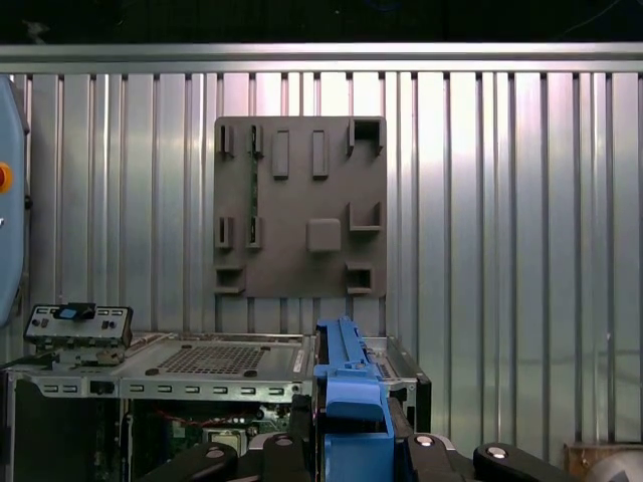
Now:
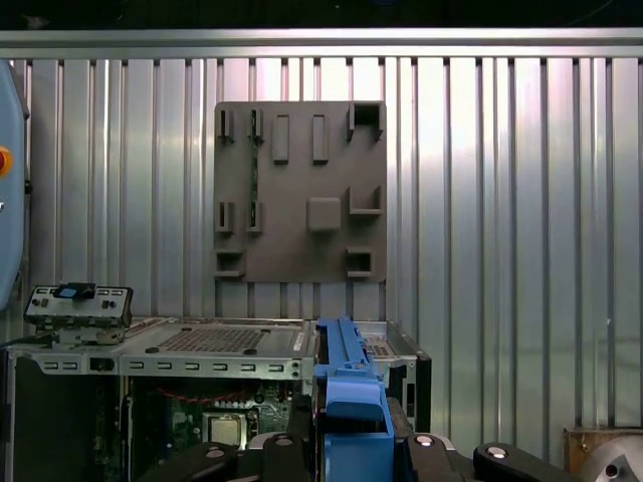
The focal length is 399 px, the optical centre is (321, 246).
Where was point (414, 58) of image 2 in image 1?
[414, 73]
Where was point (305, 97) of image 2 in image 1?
[305, 112]
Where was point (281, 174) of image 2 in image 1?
[281, 189]
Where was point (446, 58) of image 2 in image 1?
[446, 73]
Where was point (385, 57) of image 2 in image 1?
[385, 72]
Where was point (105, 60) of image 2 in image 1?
[105, 75]
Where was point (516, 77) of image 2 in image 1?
[516, 91]
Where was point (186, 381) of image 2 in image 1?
[186, 403]
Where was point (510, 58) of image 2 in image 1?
[510, 73]
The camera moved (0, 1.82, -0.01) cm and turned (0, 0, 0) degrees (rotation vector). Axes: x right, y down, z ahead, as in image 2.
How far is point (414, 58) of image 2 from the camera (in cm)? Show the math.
Same point in image 1: (414, 73)
Lens distortion: small
Corrected for the turn = (414, 73) rotated by (0, 0, 0) degrees = (414, 73)
Disparity in y = 73 - 58 = 15 px
Pixels from centre = 73 - 246 = -173 px
Depth = (focal length · move down - pixels from centre · move ahead) / disparity = (399 · 1.82 - (-173) · (-0.01)) / 15 = (726.18 - 1.73) / 15 = 724.45 / 15 = 48.3 cm
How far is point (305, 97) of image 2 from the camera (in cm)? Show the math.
Same point in image 1: (305, 112)
Lens distortion: small
Corrected for the turn = (305, 112) rotated by (0, 0, 0) degrees = (305, 112)
Disparity in y = 112 - 97 = 15 px
Pixels from centre = 112 - 246 = -134 px
Depth = (focal length · move down - pixels from centre · move ahead) / disparity = (399 · 1.82 - (-134) · (-0.01)) / 15 = (726.18 - 1.34) / 15 = 724.84 / 15 = 48.3 cm
